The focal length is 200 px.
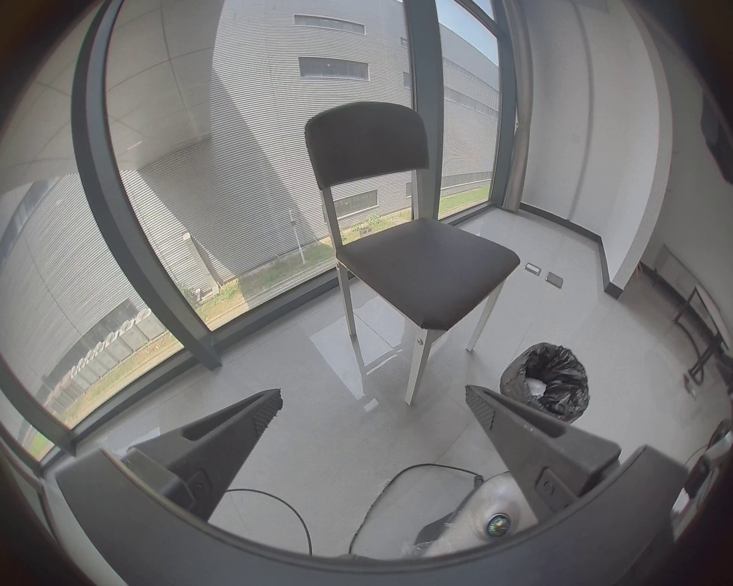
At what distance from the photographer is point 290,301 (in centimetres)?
94.1

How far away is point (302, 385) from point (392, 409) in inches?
13.19

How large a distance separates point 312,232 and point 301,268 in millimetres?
196

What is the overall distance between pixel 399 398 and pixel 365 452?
0.675 feet

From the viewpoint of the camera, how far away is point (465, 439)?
490 millimetres

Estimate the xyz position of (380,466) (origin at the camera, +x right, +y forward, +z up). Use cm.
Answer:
(4.1, 46.5, -50.2)

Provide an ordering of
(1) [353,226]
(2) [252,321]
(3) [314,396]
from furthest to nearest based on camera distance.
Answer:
(1) [353,226] > (2) [252,321] > (3) [314,396]

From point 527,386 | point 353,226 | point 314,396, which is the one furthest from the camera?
point 353,226

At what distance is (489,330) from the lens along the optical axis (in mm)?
794

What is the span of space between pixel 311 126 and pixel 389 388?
0.80 metres

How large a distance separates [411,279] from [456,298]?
0.10m

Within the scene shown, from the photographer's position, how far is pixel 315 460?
0.48 m

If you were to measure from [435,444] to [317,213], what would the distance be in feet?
3.44

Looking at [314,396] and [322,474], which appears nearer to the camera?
[322,474]

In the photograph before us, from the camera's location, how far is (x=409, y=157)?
0.52 metres

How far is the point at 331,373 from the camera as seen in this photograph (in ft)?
2.33

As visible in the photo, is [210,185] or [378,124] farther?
[210,185]

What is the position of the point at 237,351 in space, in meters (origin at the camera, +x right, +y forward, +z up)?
(-0.595, 0.794, -0.263)

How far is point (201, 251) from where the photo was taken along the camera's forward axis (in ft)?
2.11

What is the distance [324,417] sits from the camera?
23.12 inches

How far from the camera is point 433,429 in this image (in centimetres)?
53.3

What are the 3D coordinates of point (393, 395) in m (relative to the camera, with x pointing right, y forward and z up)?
(0.094, 0.635, -0.348)

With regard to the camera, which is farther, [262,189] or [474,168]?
[474,168]
